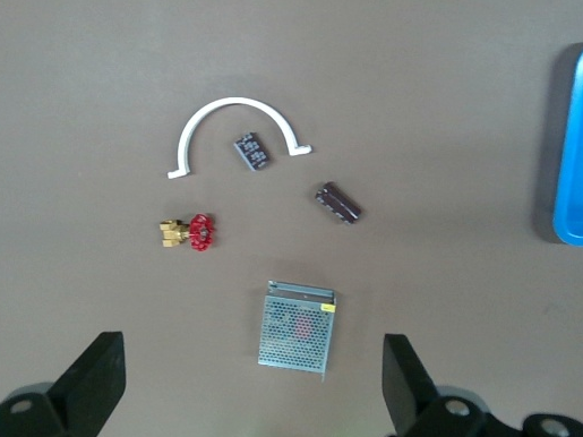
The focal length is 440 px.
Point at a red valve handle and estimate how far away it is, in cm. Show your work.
Position in the image: (200, 226)
Edges: (201, 214), (201, 250)
Apparent size = 250 - 214 = 36 px
Actual size ~ 5.0 cm
Distance = focal length * actual size / apparent size = 440 * 5.0 / 36 = 61.1 cm
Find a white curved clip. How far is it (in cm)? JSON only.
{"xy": [293, 148], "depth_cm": 58.7}
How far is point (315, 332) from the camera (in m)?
0.629
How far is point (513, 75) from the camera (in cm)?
56.8
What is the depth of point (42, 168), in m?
0.647
